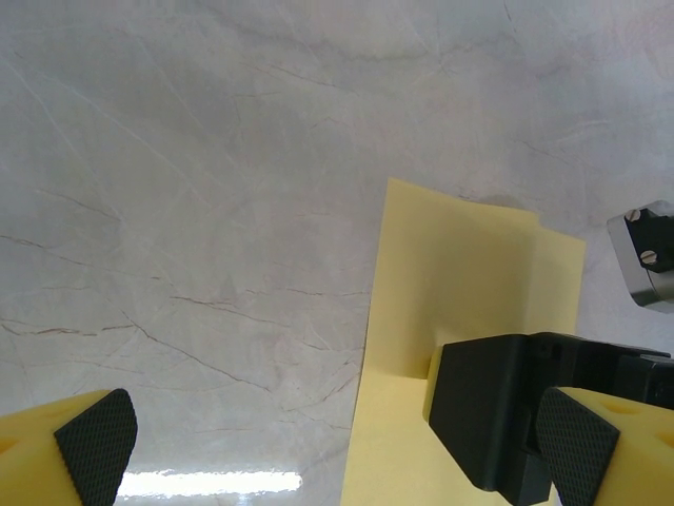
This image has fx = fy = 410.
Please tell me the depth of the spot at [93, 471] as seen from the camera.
3.1 inches
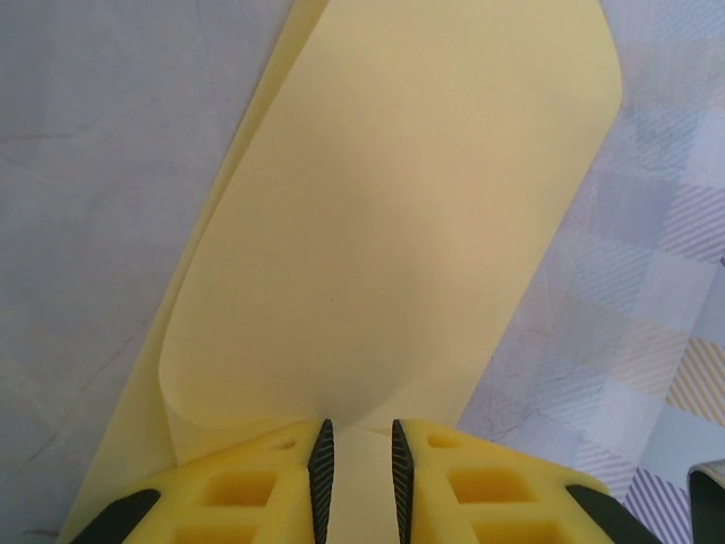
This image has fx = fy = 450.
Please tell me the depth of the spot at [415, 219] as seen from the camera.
3.6 inches
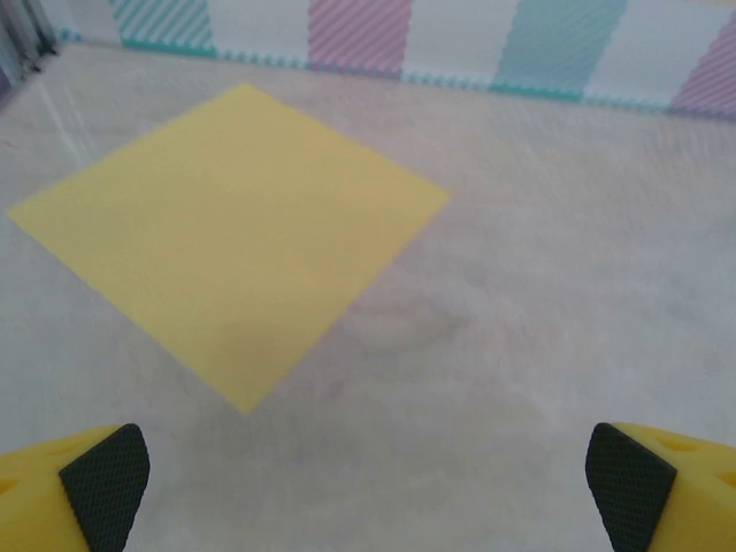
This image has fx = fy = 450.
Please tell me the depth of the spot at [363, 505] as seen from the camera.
7.4 inches
